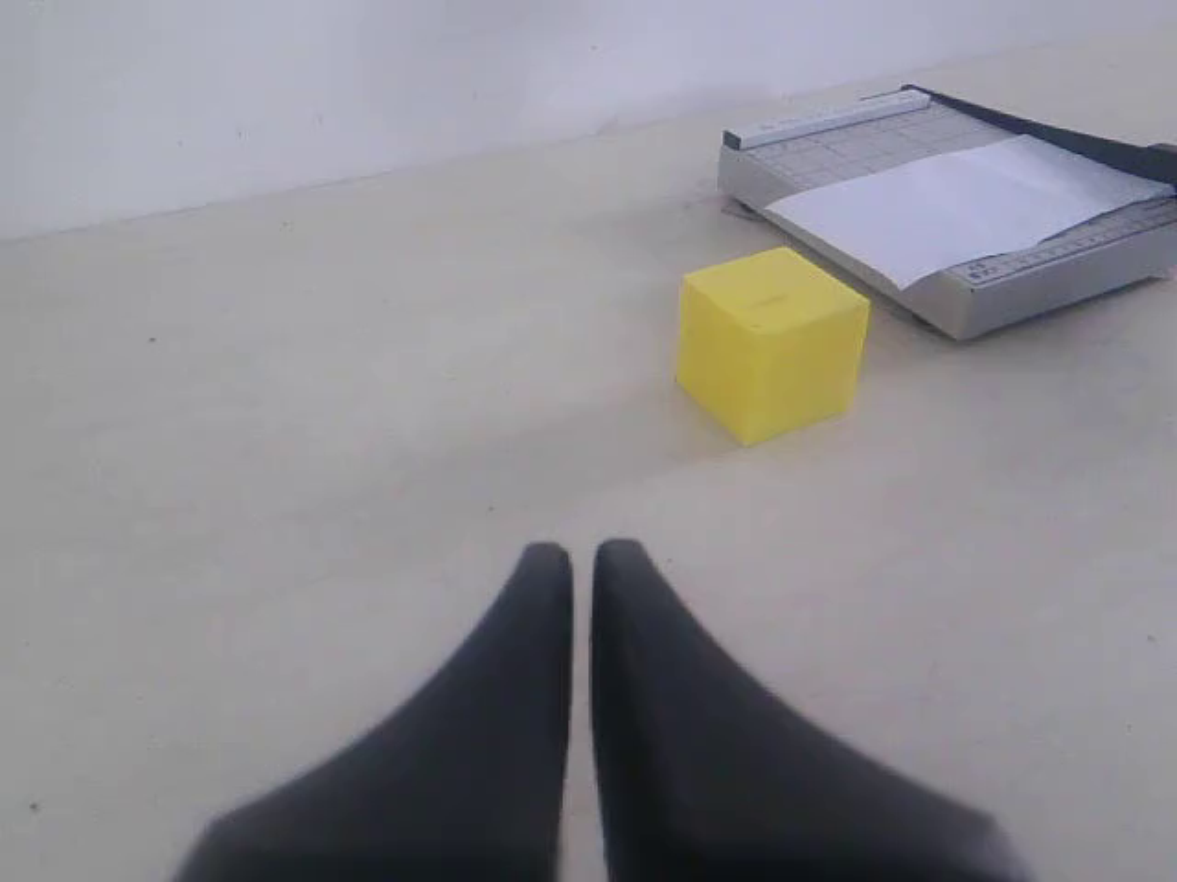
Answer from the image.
Please report the distance between the lens and the yellow cube.
Around 0.370 m.

How much jaw opening does the yellow cube require?
I'd say 0.090 m.

Depth reading at the white paper?
0.516 m, roughly.

Please estimate how far the grey trimmer board located at column 994, row 294 lies from the yellow cube located at column 773, row 342.
It's about 0.151 m.

